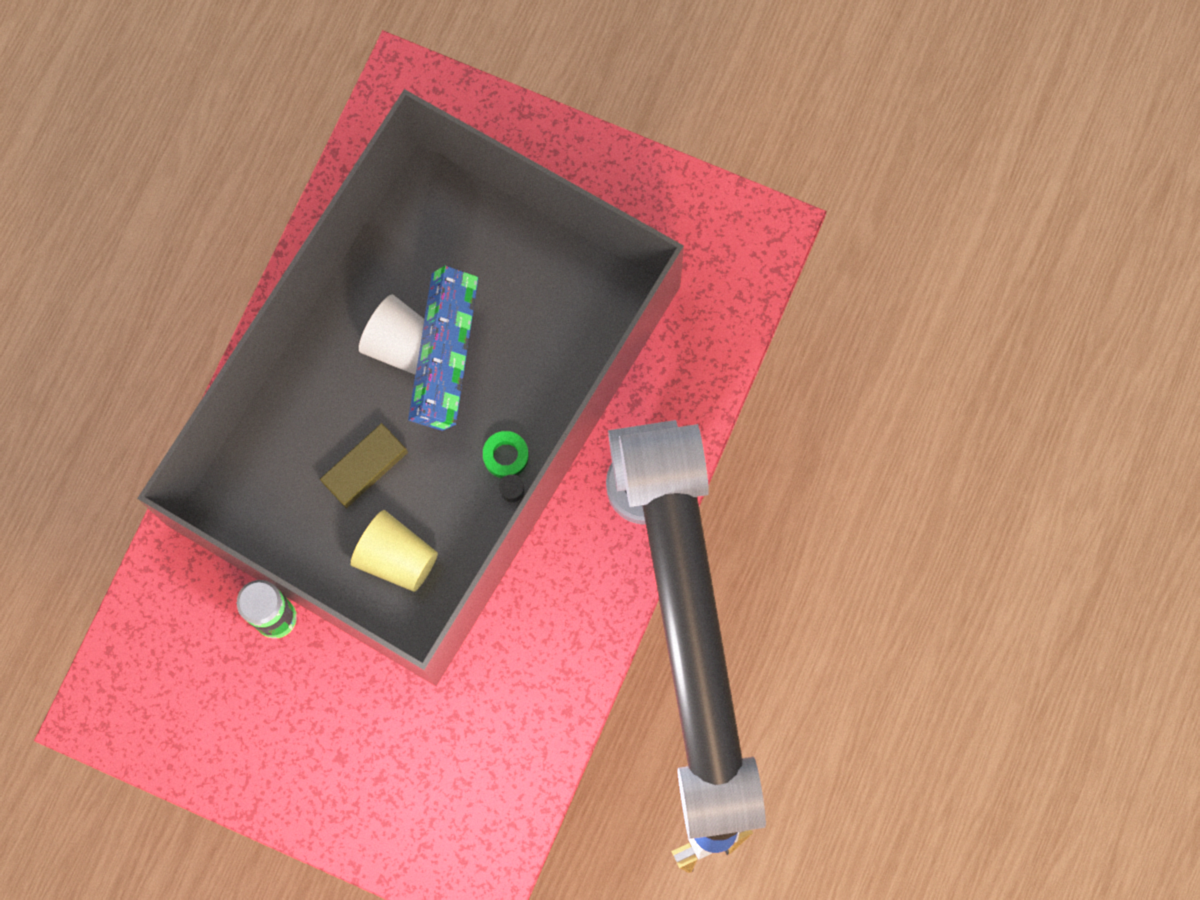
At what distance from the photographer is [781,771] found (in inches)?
128.64

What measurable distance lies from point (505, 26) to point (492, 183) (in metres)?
0.806

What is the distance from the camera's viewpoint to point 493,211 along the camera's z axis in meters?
2.812

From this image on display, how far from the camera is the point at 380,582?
8.876 ft

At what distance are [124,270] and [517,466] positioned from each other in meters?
1.031

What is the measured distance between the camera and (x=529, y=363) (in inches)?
108.92

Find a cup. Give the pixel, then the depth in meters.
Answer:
[393,553], 2.639 meters

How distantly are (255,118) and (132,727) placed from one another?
1.214 metres

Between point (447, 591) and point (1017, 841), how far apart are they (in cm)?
106.0

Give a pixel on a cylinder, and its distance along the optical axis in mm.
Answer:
[511, 488], 2705 mm

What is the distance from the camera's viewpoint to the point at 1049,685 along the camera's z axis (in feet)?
10.803

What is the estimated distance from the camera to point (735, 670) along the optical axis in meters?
3.302

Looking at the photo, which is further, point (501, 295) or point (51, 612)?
point (51, 612)

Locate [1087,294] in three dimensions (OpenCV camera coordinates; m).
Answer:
(0.772, -0.246, 3.429)

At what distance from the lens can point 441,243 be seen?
280.3cm

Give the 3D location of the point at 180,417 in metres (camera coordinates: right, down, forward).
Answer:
(-0.659, -0.051, 3.398)

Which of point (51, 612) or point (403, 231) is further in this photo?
point (51, 612)

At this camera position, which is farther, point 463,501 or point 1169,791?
point 1169,791

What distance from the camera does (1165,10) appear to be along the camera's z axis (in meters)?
3.535
